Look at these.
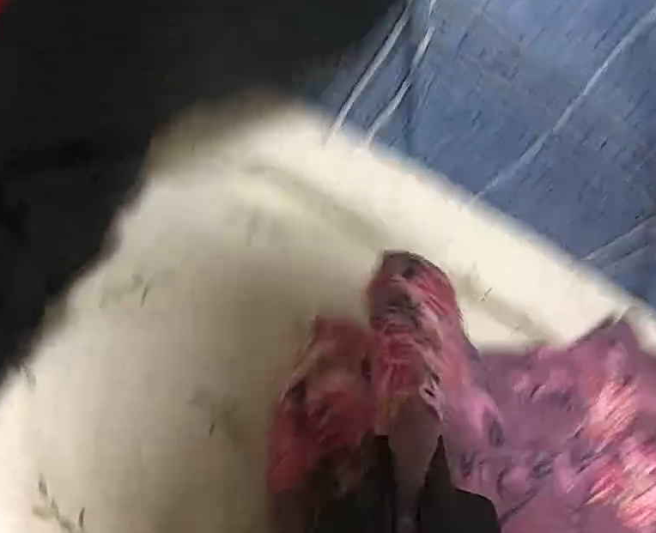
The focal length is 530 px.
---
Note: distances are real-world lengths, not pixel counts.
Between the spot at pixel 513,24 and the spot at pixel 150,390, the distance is seventeen centimetres.
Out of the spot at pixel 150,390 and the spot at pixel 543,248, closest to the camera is the spot at pixel 150,390.
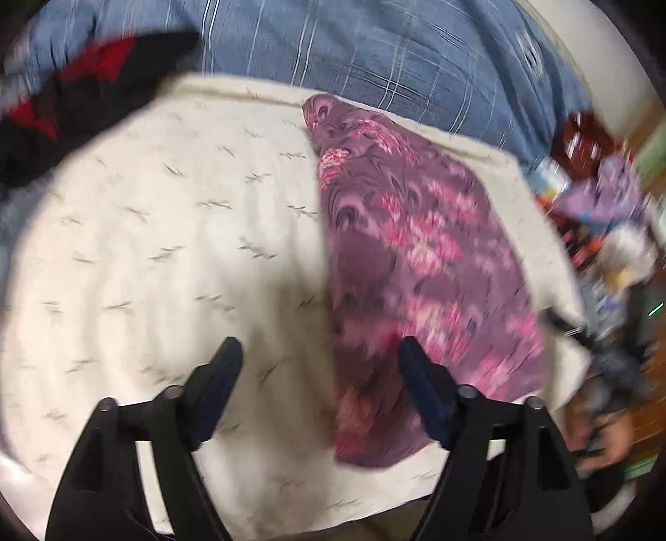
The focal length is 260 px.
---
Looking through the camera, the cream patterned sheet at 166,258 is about fourteen centimetres away.
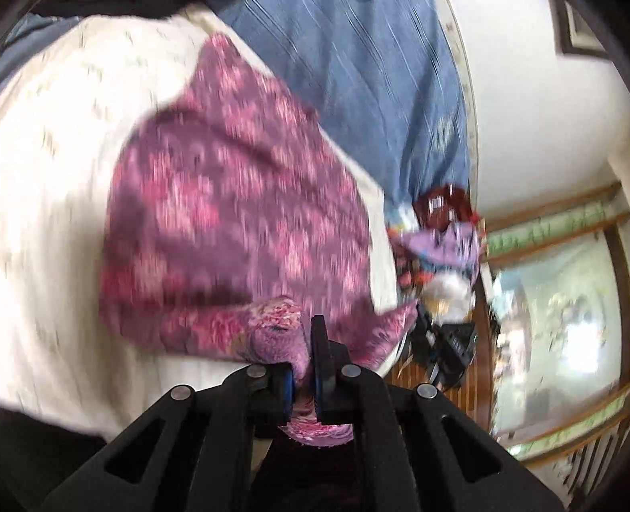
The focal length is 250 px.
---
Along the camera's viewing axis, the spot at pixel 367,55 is thirty-six centimetres out.
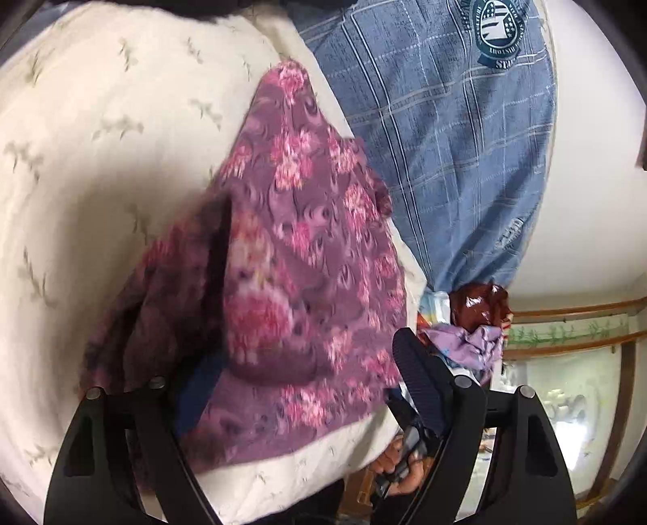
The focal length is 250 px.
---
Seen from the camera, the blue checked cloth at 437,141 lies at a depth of thirty-two centimetres.
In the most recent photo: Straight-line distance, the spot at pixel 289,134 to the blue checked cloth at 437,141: twenty-seven centimetres.
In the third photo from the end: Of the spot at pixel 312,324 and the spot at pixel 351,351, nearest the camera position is the spot at pixel 351,351.
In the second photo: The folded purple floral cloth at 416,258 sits sixteen centimetres from the camera.
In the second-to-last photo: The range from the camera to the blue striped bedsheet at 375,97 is forty-six centimetres.
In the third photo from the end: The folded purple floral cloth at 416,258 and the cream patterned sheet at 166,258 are sixteen centimetres apart.
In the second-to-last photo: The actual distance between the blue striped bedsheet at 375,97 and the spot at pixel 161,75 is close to forty-five centimetres.
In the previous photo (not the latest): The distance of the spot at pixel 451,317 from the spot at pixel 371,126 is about sixty-five centimetres.
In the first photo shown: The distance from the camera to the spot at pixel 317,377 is thirteen centimetres.
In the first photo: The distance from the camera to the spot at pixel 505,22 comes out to sixteen centimetres.
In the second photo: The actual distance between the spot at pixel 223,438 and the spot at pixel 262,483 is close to four centimetres.
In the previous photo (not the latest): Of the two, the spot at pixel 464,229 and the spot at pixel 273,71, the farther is the spot at pixel 464,229.
